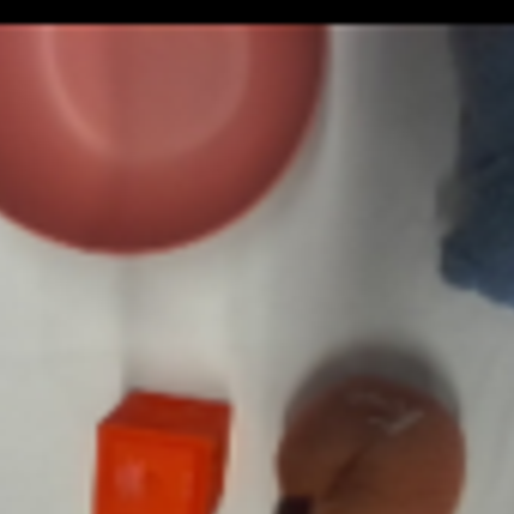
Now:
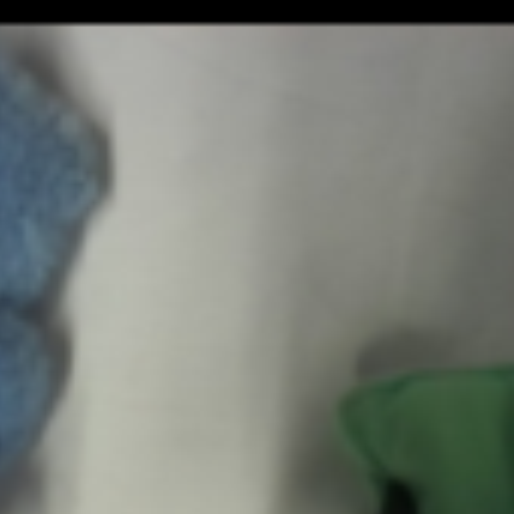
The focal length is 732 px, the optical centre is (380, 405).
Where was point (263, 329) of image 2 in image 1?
out of view
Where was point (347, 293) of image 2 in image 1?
out of view
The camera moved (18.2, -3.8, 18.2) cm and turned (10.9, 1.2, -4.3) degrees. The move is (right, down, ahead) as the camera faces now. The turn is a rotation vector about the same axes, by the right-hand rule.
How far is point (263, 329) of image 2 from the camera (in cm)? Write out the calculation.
Match in image 1: out of view, so can't triangulate
Depth ~ 18.3 cm
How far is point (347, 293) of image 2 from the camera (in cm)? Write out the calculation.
Match in image 1: out of view, so can't triangulate
Depth ~ 18.1 cm
